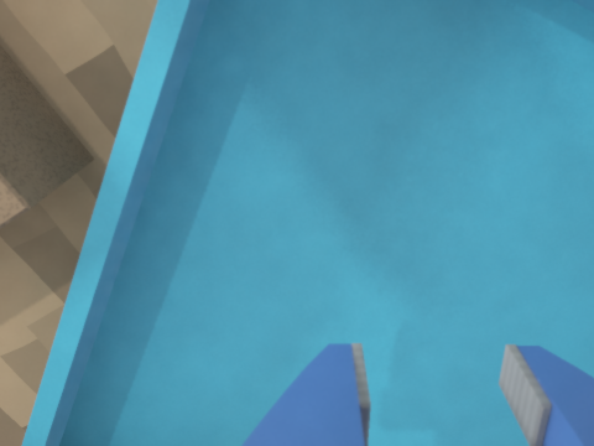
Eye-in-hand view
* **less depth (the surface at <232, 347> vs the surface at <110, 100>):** The surface at <110, 100>
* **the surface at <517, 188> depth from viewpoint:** 17.9 centimeters
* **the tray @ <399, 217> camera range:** 18.2 centimeters
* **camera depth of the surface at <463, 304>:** 19.6 centimeters
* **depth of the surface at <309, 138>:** 17.1 centimeters
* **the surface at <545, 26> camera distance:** 15.9 centimeters
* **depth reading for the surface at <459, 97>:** 16.7 centimeters
